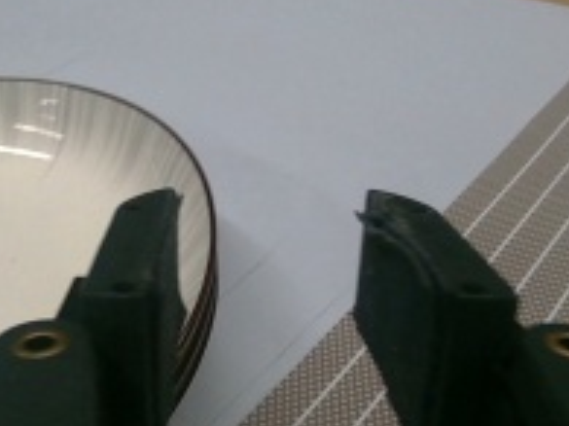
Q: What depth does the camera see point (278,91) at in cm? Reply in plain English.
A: That's 31.5 cm.
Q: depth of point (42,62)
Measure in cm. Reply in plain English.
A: Point (42,62) sits about 33.9 cm away.
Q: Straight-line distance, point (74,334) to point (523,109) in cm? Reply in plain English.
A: 27.5 cm or so.
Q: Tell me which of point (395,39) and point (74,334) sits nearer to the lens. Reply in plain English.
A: Looks like point (74,334).
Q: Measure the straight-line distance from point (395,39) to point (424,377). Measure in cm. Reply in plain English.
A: Close to 30.8 cm.
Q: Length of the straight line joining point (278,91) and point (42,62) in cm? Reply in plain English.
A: Best guess: 13.4 cm.
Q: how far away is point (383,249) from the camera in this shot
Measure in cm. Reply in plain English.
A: Its depth is about 9.2 cm.
